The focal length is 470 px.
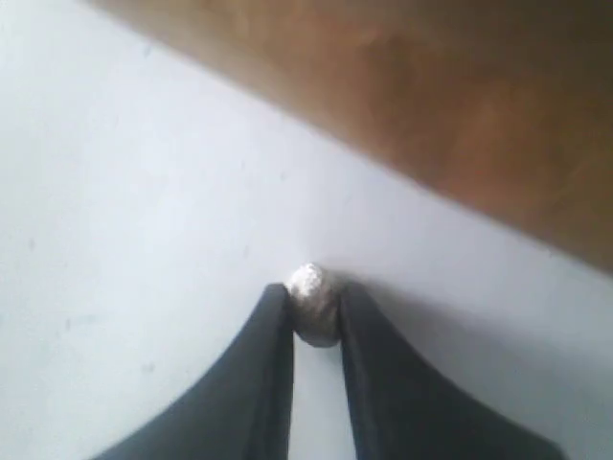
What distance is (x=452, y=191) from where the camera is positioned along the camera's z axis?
114 mm

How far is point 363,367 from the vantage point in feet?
0.252

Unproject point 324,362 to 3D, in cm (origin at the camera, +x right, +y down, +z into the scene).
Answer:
(0.4, 3.0, 9.3)

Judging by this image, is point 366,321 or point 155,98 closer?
point 366,321

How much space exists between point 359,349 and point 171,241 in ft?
0.230

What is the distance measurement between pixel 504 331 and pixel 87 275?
11.4cm

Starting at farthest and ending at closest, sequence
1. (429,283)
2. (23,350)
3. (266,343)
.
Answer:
(23,350) → (429,283) → (266,343)

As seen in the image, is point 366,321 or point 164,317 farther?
point 164,317

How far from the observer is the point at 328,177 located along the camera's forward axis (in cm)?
12.3

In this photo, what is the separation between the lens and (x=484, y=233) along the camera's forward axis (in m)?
0.115

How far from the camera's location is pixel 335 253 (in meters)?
0.123

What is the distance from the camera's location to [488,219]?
114 millimetres

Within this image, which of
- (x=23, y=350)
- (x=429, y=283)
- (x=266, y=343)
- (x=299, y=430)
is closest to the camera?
(x=299, y=430)

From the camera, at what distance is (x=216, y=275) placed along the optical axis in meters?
0.130

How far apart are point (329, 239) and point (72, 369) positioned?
0.086 metres

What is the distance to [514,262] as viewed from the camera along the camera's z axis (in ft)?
0.375

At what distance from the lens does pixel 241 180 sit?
0.418 feet

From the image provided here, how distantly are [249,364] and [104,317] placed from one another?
72 mm

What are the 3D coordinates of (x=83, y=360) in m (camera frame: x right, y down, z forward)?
(-0.064, 0.044, 0.139)

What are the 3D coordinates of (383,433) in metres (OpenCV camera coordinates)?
(0.010, 0.029, 0.062)

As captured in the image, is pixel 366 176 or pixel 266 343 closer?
pixel 266 343

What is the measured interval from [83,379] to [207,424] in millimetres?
92

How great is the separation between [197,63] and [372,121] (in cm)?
5.1
